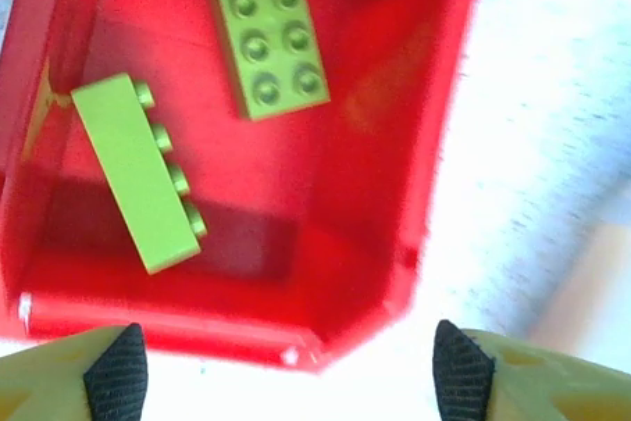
Operator: How far away does the red bin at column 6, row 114 sit from the point where this was shot? Tell me briefly.
Robot: Depth: 12.6 centimeters.
Operator: Find the gripper-frame vertical offset from the pointing axis to the red bin. Tell me briefly.
Robot: Around 2.4 centimeters up, I think.
Operator: Which way is the red bin from the gripper, left or right? Tell me briefly.
Robot: The red bin? left.
